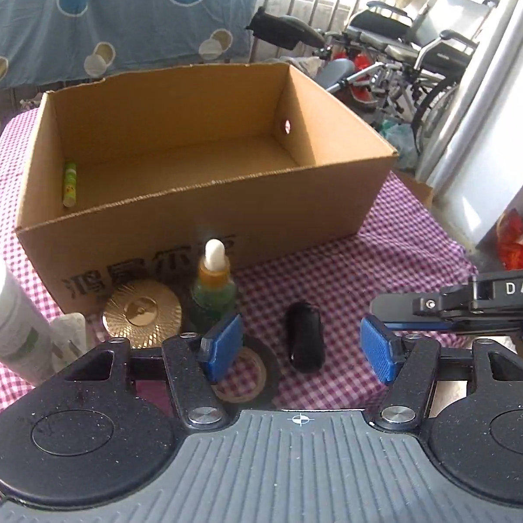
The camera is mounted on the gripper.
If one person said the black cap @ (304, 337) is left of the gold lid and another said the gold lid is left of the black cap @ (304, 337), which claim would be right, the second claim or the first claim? the second claim
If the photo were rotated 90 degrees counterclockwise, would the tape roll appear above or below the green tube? above
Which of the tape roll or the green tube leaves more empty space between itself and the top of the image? the tape roll
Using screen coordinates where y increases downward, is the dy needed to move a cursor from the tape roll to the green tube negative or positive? negative
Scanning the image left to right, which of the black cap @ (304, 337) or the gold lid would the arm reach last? the black cap
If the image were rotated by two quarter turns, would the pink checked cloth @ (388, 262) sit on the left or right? left
